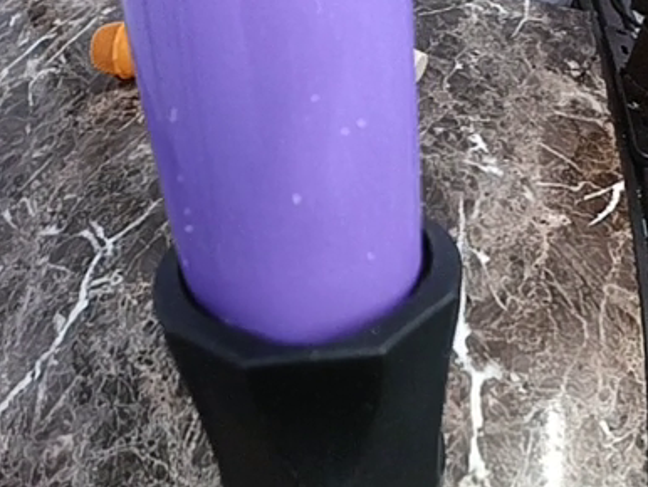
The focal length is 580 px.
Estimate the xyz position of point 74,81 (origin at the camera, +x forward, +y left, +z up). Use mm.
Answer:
(463, 218, 146)

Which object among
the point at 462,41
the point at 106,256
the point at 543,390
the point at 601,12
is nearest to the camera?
the point at 543,390

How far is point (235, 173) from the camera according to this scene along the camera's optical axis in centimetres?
5.5

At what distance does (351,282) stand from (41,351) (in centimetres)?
29.6

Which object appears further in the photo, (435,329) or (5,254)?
(5,254)

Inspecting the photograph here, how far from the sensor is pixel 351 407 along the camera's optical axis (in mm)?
60

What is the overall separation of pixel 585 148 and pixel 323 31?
40.0 cm

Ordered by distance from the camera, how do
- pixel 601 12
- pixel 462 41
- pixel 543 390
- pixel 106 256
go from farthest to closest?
pixel 601 12, pixel 462 41, pixel 106 256, pixel 543 390

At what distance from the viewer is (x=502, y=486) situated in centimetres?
24.8

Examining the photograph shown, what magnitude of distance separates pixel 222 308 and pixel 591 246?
0.330m

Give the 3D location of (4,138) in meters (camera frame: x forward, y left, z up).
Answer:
(0.421, 0.262, 0.092)

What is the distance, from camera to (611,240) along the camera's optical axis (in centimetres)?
34.0

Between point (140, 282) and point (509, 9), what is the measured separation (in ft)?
1.434

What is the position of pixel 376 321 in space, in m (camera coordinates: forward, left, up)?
(0.062, -0.006, -0.008)

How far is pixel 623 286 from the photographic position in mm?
318

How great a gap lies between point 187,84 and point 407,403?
42 millimetres

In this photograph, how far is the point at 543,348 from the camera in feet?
0.964

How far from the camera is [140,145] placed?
403 millimetres

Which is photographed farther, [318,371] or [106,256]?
[106,256]

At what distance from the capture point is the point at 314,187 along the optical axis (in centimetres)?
5.6

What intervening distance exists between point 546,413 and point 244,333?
25.4 centimetres

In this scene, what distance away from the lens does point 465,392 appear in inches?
11.02
